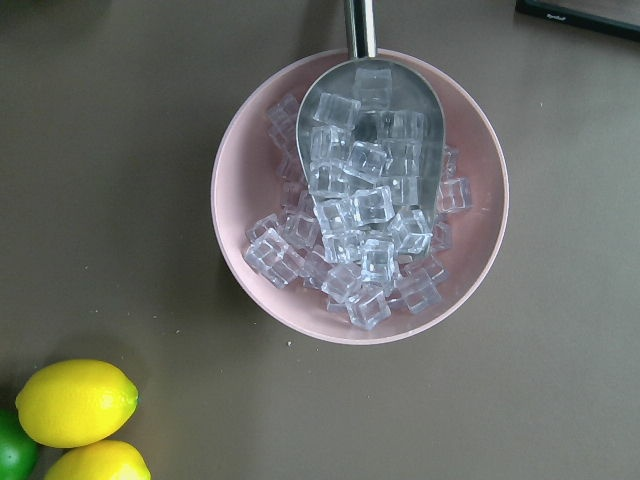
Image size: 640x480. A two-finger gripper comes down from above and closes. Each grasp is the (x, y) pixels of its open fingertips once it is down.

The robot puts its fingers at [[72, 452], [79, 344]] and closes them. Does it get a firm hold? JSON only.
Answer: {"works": true}

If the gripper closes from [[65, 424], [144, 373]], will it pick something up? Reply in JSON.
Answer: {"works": false, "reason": "finger_hits_object"}

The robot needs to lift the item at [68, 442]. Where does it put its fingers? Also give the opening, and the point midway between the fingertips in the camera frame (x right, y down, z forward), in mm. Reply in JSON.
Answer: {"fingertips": [[80, 349], [80, 448]], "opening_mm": 81, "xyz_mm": [-194, 130, 373]}

